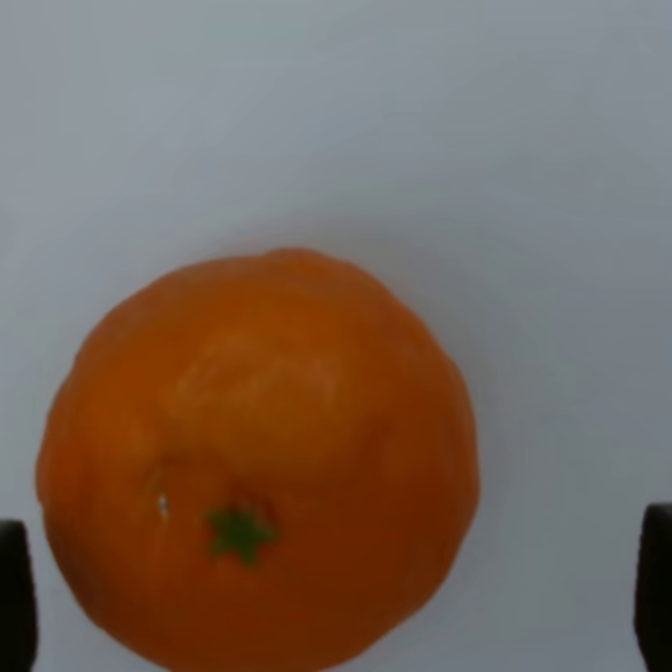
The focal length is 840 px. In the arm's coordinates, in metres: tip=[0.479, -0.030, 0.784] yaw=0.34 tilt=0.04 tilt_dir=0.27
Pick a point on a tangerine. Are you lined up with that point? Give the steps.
Tangerine: pixel (258, 468)
Where the gripper would land: (337, 559)
Offset right in the picture ≈ -0.010 m
Offset up in the picture ≈ 0.019 m
Picture right, in the arm's axes = (cos(yaw), sin(yaw)) = (cos(0.34), sin(0.34)) = (0.943, 0.333)
Picture up, in the arm's axes = (-sin(yaw), cos(yaw)) = (-0.333, 0.943)
Move = offset right · picture right + offset up · picture up = -0.010 · (0.943, 0.333) + 0.019 · (-0.333, 0.943) = (-0.016, 0.015) m
Goal = tip + move = (0.479, -0.030) + (-0.016, 0.015) = (0.463, -0.015) m
Distance to move = √((-0.016)² + 0.015²) = 0.022 m
Lined up (within 0.02 m)? 0.022 ≥ 0.02, so no
